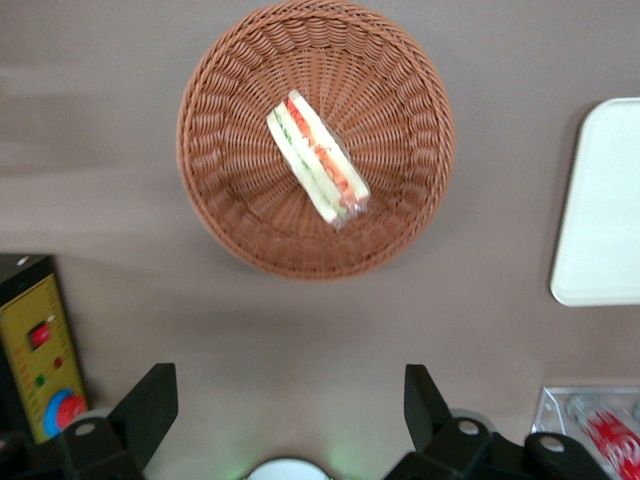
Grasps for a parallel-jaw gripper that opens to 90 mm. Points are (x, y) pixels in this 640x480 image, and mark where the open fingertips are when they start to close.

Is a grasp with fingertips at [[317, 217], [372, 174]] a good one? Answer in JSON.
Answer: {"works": true}

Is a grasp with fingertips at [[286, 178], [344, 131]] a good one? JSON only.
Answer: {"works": true}

